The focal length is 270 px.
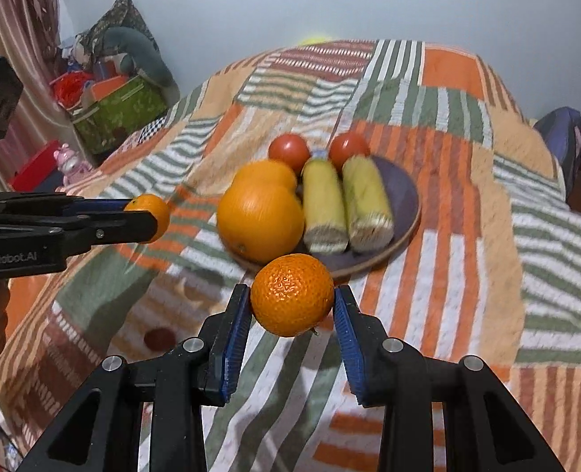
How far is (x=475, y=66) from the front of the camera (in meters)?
0.372

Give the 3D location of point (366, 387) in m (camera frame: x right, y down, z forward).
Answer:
(0.021, 0.042, 0.066)

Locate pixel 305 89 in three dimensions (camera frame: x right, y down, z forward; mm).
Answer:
(26, -244, 415)

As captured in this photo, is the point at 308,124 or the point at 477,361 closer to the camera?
the point at 477,361

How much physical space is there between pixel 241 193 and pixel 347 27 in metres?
1.176

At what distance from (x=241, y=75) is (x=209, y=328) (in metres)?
0.494

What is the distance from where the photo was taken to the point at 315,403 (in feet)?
0.479

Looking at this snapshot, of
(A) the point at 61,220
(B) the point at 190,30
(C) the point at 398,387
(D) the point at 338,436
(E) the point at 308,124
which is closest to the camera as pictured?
(C) the point at 398,387

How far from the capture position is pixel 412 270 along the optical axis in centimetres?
18.8

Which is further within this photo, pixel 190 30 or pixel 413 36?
pixel 190 30

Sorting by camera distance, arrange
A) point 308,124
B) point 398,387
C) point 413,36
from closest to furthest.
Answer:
point 398,387 < point 308,124 < point 413,36

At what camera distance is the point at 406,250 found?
0.201 m

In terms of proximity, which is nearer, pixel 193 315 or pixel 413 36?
pixel 193 315

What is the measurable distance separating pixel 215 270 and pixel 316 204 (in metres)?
0.108

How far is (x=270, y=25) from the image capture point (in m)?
1.000

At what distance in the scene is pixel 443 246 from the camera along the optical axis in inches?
7.71

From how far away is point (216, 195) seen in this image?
31.7 cm

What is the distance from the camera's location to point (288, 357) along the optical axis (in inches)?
6.70

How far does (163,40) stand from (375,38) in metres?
1.138

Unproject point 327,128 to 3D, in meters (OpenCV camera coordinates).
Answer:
(0.050, -0.143, 0.347)

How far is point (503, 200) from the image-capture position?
20.5 cm

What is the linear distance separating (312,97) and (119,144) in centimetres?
98.8

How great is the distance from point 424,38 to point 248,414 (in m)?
1.324
